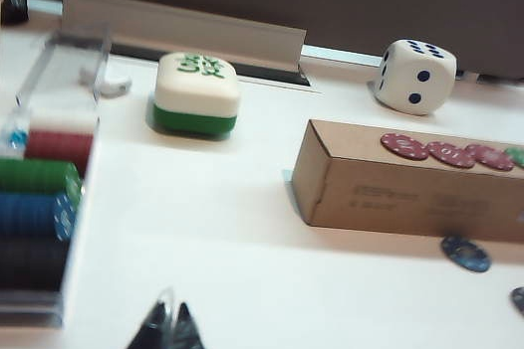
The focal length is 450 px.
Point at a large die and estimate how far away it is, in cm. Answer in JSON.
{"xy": [416, 70], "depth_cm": 59.4}
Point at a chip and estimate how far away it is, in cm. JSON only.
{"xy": [462, 253], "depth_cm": 37.4}
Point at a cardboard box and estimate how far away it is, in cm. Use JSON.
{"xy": [352, 184], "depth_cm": 35.7}
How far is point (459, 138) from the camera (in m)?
0.415
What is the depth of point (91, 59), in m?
0.577
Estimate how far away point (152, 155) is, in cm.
42.8
